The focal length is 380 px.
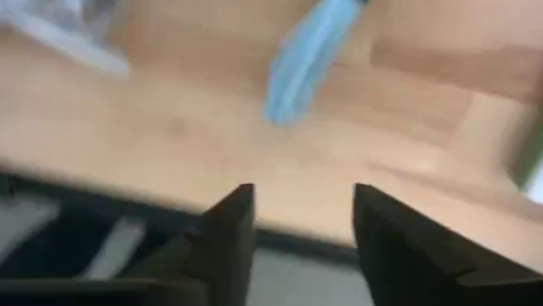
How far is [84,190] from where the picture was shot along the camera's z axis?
0.606 feet

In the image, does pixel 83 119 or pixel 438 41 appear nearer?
pixel 438 41

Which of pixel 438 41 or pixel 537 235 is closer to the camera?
pixel 438 41

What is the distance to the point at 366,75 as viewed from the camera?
142 millimetres

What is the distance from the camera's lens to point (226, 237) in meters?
0.073

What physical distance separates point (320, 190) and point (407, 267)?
9.6cm

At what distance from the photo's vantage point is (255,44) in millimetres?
140

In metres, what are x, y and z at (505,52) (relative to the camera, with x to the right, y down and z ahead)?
(0.084, -0.036, 0.133)

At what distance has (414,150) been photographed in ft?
0.511

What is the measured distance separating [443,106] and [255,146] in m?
0.077

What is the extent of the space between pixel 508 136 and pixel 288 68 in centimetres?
9.2

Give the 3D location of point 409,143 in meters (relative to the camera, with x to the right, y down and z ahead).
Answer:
(0.057, -0.004, 0.154)

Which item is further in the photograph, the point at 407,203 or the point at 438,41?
the point at 407,203

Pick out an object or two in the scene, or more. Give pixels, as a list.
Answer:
- blue cable [324, 12]

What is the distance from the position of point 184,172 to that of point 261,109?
4.7 centimetres

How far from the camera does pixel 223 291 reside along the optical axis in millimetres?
67

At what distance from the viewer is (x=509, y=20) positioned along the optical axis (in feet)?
0.418

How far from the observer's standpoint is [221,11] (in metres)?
0.135
